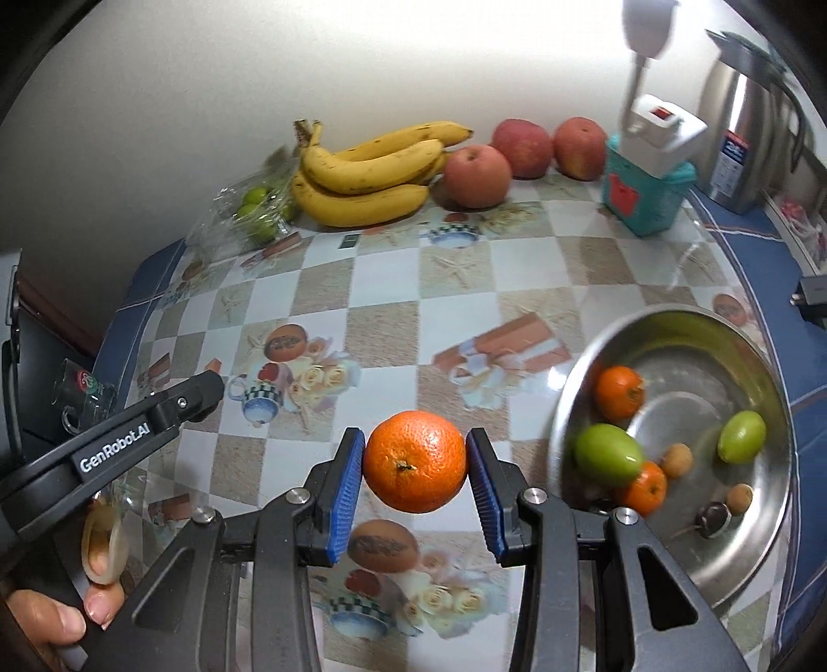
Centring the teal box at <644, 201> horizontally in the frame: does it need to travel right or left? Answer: Left.
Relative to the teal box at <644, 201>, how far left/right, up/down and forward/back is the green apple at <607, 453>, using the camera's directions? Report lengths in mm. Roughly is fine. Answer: Left 110 mm; down 198 mm; back 66 mm.
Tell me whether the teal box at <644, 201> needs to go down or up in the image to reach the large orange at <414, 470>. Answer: Down.
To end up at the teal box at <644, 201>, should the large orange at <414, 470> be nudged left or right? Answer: Right.
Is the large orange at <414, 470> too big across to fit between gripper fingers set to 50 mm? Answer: No.
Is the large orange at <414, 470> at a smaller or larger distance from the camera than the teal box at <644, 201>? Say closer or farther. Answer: Closer.
